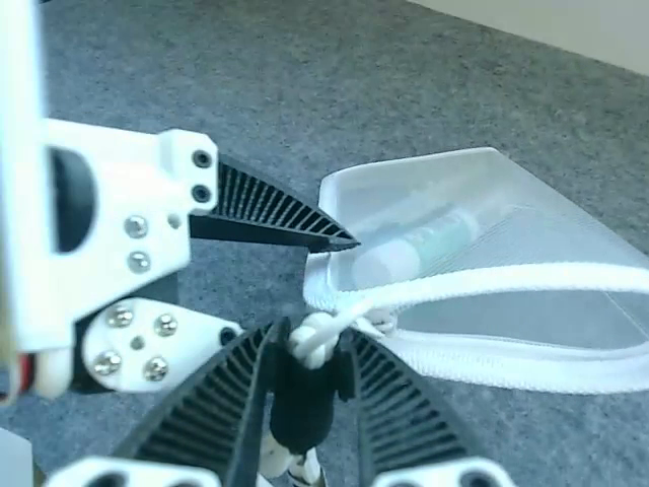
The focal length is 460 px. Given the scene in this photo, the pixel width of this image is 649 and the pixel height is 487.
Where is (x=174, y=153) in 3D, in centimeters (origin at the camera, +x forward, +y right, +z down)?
(13.4, -4.7, -2.6)

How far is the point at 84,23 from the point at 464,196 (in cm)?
46.6

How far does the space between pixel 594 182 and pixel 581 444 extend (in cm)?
18.7

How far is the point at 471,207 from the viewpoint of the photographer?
29.9 centimetres

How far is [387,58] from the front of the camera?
1.421ft

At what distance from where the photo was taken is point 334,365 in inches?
4.78

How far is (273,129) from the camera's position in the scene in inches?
14.78

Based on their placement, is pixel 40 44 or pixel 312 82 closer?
pixel 312 82

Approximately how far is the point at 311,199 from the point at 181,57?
24.1cm

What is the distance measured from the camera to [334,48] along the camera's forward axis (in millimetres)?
450

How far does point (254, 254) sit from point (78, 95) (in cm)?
26.1

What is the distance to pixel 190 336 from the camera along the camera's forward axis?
121 mm

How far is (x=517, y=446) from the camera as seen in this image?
21.8 cm

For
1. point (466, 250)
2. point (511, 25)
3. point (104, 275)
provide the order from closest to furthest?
point (104, 275) < point (466, 250) < point (511, 25)

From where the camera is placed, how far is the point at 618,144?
13.63 inches

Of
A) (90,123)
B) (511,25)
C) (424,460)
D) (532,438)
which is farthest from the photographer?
(511,25)

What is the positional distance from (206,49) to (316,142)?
0.622 feet

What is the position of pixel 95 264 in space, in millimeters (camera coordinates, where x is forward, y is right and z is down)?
(106, -56, 5)

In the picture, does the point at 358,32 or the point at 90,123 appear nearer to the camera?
the point at 90,123

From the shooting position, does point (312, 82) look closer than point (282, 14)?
Yes

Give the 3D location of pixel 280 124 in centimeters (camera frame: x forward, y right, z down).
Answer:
(38.0, -4.7, -9.9)

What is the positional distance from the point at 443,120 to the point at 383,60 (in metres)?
0.102

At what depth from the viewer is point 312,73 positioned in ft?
1.391
